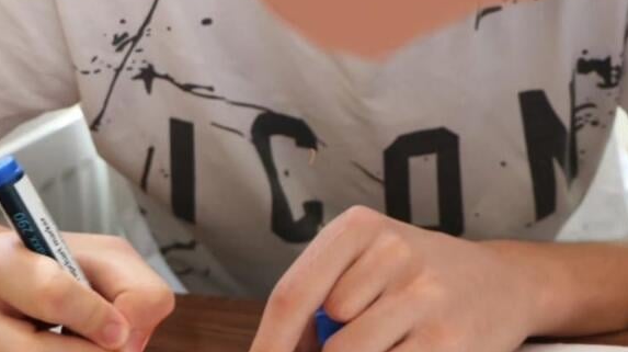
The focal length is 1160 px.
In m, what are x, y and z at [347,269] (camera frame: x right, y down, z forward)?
(0.02, 0.05, 0.60)

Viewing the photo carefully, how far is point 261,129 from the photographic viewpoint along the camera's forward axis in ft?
2.53

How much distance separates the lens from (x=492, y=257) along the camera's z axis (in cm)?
66

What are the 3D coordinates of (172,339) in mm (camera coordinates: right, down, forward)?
(-82, 95, 670)

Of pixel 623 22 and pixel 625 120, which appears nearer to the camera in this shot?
pixel 623 22

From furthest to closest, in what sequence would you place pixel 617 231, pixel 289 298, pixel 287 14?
pixel 617 231 → pixel 287 14 → pixel 289 298

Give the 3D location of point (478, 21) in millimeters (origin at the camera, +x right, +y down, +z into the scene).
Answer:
(102, -96, 726)

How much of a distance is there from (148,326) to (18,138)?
0.45 meters

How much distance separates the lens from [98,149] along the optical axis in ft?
2.63

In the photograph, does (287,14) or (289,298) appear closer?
(289,298)

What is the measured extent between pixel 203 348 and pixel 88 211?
418mm

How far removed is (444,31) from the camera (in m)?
0.72

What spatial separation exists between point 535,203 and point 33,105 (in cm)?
35

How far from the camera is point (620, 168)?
1054 mm

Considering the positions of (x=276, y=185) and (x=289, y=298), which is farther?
(x=276, y=185)

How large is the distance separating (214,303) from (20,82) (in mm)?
187

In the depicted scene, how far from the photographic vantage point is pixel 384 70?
0.73m

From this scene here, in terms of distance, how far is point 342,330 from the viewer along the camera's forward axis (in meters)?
0.59

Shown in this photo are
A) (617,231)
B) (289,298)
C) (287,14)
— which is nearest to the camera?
(289,298)

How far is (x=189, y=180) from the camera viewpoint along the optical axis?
80 cm

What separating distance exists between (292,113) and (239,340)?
17 centimetres

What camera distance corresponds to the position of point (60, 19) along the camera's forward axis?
71 centimetres

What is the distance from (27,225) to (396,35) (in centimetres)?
26
